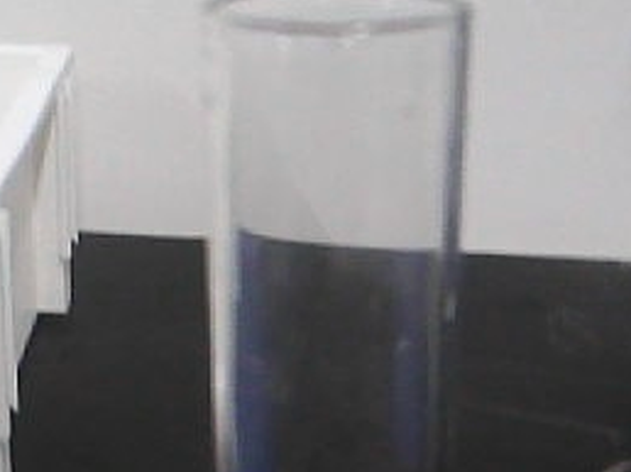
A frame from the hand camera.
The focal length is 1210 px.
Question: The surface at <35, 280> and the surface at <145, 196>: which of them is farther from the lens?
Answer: surface at <145, 196>

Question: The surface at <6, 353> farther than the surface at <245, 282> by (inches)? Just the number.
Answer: 12.0

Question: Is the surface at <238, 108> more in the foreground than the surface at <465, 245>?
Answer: Yes.

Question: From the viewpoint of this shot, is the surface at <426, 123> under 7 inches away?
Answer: Yes.

